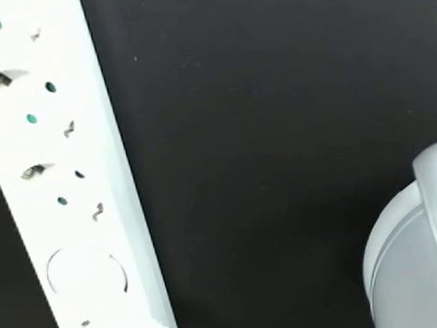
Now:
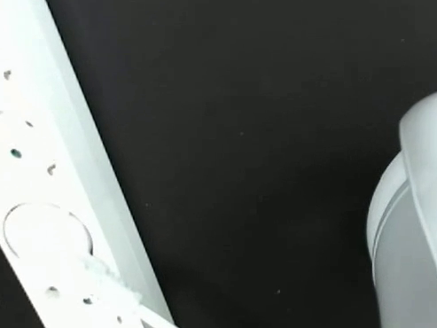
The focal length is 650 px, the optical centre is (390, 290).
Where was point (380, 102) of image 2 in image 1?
[383, 162]
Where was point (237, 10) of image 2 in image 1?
[267, 82]
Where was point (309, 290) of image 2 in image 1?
[314, 327]
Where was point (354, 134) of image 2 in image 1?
[363, 189]
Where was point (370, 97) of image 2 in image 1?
[379, 158]
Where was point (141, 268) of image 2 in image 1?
[163, 305]
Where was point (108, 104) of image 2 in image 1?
[146, 158]
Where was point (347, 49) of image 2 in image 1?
[361, 117]
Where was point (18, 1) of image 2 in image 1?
[80, 70]
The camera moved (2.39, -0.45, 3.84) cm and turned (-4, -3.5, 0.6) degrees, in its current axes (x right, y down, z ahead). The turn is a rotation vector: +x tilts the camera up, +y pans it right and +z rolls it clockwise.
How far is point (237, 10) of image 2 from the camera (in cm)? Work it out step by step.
Same point in image 1: (267, 82)
Lens distortion: small
Corrected for the turn = (267, 82) rotated by (4, 3.5, -0.6) degrees = (303, 34)
Parallax in x = 303 - 237 = 66 px
Pixels from centre = 303 - 390 = -87 px
Depth = (focal length * move right - pixels from centre * move ahead) / parallax = (650 * 2.39 - (-87) * 3.84) / 66 = (1553.5 - (-334.08)) / 66 = 1887.58 / 66 = 28.6 cm
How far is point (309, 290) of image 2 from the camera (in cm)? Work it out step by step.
Same point in image 1: (314, 327)
Lens distortion: small
Corrected for the turn = (314, 327) rotated by (4, 3.5, -0.6) degrees = (354, 282)
Parallax in x = 354 - 309 = 45 px
Pixels from centre = 354 - 390 = -36 px
Depth = (focal length * move right - pixels from centre * move ahead) / parallax = (650 * 2.39 - (-36) * 3.84) / 45 = (1553.5 - (-138.24)) / 45 = 1691.74 / 45 = 37.6 cm
